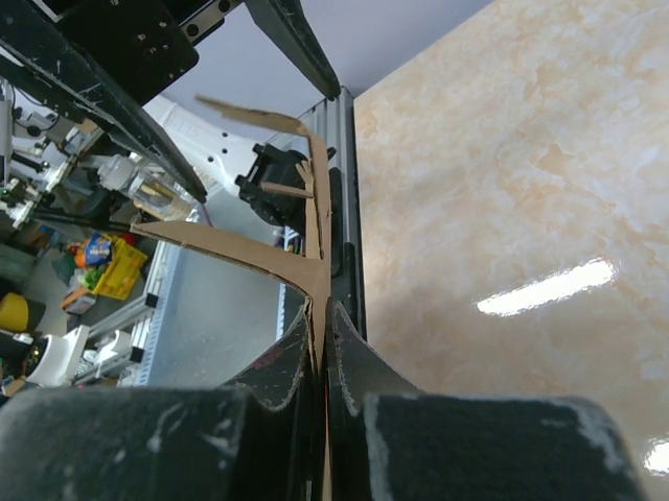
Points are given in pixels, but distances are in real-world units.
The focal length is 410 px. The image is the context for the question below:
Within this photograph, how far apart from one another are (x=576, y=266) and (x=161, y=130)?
1.123ft

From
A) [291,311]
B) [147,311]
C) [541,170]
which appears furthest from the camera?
[147,311]

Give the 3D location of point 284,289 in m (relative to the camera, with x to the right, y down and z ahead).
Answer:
(-0.072, 0.052, 0.599)

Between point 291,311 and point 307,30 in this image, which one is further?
point 291,311

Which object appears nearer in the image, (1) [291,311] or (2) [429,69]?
(1) [291,311]

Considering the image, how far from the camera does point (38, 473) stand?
2.9 cm

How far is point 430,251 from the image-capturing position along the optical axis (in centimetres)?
46.6

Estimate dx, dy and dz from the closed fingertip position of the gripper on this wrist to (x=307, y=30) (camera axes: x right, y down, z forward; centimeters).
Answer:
(-0.7, -10.7, 0.9)

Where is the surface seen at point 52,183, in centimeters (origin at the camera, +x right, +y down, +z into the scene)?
(-180.1, -45.4, 259.1)

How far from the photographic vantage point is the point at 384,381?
79 mm

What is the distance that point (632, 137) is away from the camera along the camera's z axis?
370 mm

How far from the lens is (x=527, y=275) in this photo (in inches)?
14.93

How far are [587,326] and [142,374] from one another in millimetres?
739

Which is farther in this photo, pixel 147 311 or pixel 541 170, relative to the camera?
pixel 147 311

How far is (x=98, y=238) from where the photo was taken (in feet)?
9.83

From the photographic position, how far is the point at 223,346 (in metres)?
0.65

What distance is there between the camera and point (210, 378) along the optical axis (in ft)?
2.06

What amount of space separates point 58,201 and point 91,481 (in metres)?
3.57

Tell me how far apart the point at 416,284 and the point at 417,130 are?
0.779ft

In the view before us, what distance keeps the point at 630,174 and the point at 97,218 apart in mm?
3212

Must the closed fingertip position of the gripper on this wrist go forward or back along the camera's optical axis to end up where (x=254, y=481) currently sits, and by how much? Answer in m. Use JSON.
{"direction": "back", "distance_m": 0.116}

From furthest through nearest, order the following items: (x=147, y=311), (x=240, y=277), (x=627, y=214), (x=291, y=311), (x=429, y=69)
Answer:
(x=147, y=311) → (x=240, y=277) → (x=429, y=69) → (x=291, y=311) → (x=627, y=214)

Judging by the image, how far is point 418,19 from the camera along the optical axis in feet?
2.17

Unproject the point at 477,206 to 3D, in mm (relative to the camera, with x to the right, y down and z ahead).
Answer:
(157, -53, 450)

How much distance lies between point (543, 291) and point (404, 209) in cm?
20.8

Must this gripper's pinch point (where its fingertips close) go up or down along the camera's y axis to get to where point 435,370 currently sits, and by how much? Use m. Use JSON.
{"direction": "down", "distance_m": 0.093}

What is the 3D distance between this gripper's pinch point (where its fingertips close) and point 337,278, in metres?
0.39
